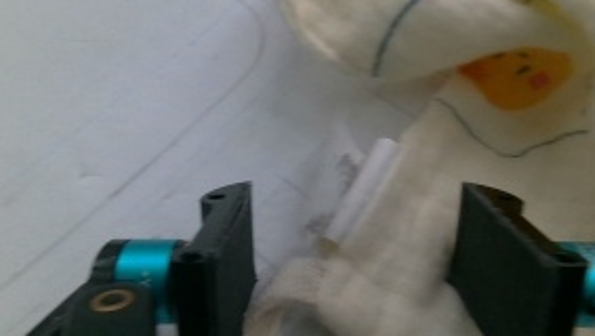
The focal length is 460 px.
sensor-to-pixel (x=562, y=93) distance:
102 mm.
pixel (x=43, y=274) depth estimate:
113 mm.
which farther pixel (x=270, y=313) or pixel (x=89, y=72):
Pixel (x=89, y=72).
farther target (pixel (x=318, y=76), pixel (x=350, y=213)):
Pixel (x=318, y=76).
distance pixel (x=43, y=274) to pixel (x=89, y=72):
66 mm.
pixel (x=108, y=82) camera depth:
145 mm.
